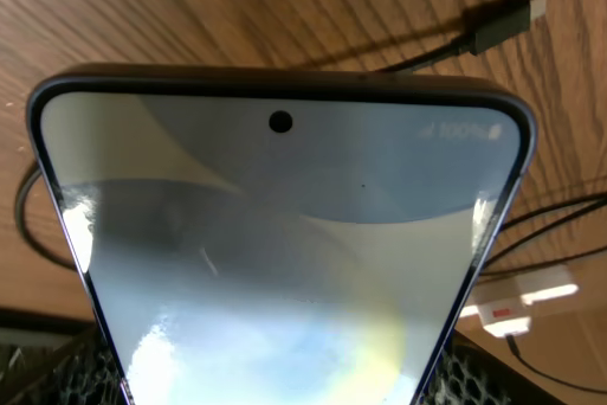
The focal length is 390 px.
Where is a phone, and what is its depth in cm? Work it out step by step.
Location: (282, 200)
Edge pixels: (68, 241), (486, 253)
Span in pixels = √((486 − 68)² + (253 − 241)²) = 418 px
Real span ≈ 7.6 cm
Distance from the camera = focal length × real span / span in pixels = 390 × 7.6 / 418 = 7.1 cm
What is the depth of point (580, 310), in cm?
71.6
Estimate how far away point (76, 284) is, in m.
0.331
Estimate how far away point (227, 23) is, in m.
0.129
